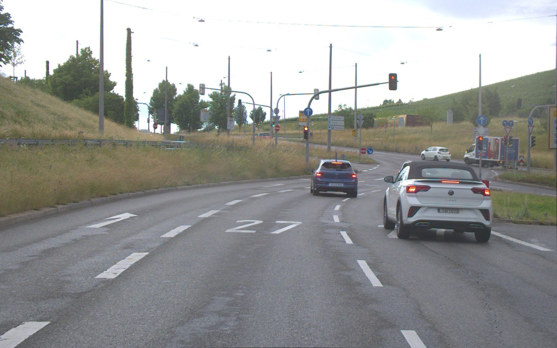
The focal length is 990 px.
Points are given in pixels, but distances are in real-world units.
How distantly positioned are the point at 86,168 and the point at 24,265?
17022 millimetres

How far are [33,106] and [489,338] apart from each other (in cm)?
6384

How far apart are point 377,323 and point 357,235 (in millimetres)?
10912

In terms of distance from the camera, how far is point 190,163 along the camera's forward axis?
141ft

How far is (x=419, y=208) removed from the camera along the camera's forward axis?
1840cm

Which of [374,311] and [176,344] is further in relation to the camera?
[374,311]

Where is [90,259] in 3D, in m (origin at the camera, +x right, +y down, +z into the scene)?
(-2.68, 1.27, 14.30)

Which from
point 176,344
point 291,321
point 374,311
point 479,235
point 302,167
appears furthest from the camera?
point 302,167

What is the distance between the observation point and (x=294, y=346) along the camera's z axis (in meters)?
8.05

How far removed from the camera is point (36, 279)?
11823 mm

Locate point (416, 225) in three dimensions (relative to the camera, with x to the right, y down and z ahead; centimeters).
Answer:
(259, 101, 1841)

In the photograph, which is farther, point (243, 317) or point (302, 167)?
point (302, 167)

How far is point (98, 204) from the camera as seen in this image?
87.3 feet

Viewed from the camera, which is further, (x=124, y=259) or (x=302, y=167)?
(x=302, y=167)

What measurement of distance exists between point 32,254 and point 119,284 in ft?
11.3

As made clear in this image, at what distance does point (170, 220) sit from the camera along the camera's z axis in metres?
23.0

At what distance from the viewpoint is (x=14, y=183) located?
792 inches

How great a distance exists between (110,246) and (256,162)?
37.2 m

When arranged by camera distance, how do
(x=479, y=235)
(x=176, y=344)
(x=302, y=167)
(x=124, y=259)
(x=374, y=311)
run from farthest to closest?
1. (x=302, y=167)
2. (x=479, y=235)
3. (x=124, y=259)
4. (x=374, y=311)
5. (x=176, y=344)

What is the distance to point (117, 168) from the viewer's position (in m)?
31.2

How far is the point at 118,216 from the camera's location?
2308 centimetres

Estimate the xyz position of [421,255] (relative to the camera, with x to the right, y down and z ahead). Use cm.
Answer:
(240, 140, 1647)

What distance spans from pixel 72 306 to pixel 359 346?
3333 millimetres
